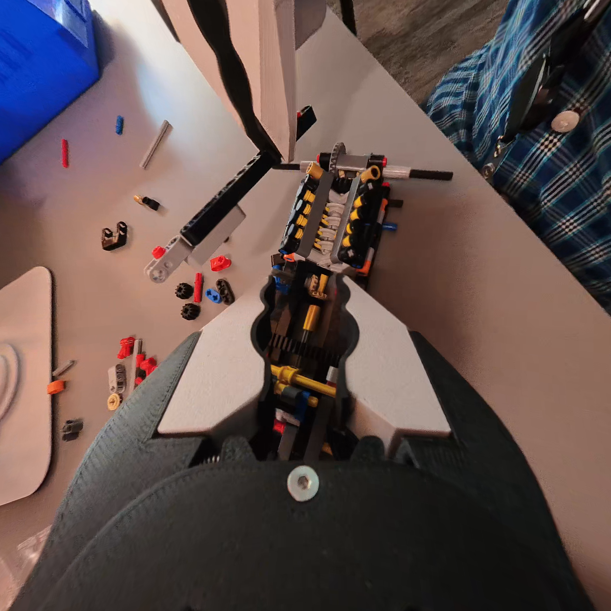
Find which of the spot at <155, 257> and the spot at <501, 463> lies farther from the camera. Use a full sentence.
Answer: Between the spot at <155, 257> and the spot at <501, 463>, the object deeper in the scene is the spot at <155, 257>.
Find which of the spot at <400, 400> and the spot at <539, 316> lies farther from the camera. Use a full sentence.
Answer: Between the spot at <400, 400> and the spot at <539, 316>, the object deeper in the scene is the spot at <539, 316>.
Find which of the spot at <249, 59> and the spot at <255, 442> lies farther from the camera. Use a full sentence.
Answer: Between the spot at <249, 59> and the spot at <255, 442>, the object deeper in the scene is the spot at <255, 442>.
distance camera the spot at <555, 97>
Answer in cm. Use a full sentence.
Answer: From where the picture was taken, the spot at <555, 97> is about 10.7 centimeters away.
